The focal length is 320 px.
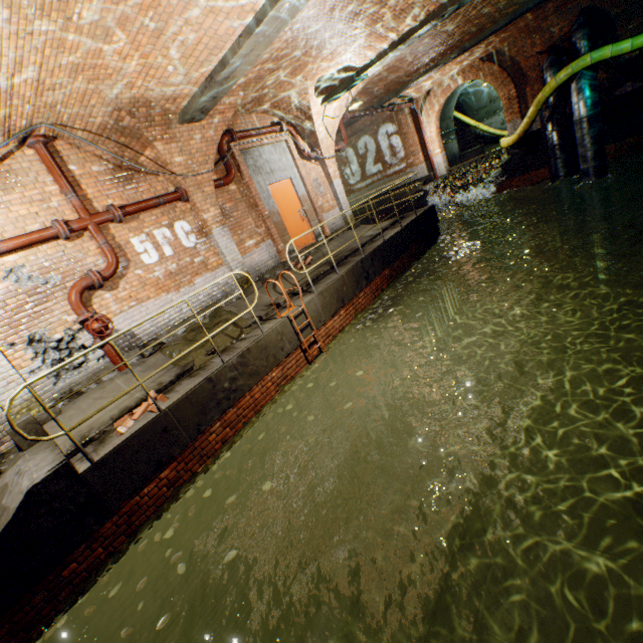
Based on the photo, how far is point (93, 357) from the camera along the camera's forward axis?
20.3 ft

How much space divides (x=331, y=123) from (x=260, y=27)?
21.7 ft

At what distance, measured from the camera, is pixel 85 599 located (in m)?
4.09

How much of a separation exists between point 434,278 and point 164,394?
388 inches

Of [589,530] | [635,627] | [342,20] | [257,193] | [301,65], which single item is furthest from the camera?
[257,193]

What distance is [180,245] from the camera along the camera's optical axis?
7543mm

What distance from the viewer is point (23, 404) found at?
531cm

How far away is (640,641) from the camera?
454 centimetres

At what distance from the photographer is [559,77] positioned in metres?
11.2

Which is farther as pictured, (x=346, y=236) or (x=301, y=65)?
(x=346, y=236)

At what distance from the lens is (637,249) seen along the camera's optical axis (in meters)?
12.5

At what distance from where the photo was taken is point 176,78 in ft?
17.8

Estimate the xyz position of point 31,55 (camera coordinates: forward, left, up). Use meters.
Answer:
(3.99, 3.60, 3.30)

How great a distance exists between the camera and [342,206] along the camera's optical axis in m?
11.7

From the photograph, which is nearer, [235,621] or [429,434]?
[235,621]

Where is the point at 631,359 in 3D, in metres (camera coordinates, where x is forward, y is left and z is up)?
(8.65, -8.34, -1.01)

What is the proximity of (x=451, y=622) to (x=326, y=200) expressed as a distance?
11234 mm

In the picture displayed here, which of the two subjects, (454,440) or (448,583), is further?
(454,440)

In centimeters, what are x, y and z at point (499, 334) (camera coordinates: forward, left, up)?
(1180, -655, -46)

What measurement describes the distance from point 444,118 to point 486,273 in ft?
34.6

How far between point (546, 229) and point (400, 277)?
9.42 metres

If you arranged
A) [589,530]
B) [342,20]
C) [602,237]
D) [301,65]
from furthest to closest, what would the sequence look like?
[602,237] > [301,65] > [342,20] > [589,530]

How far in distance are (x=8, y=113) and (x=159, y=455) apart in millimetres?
5525
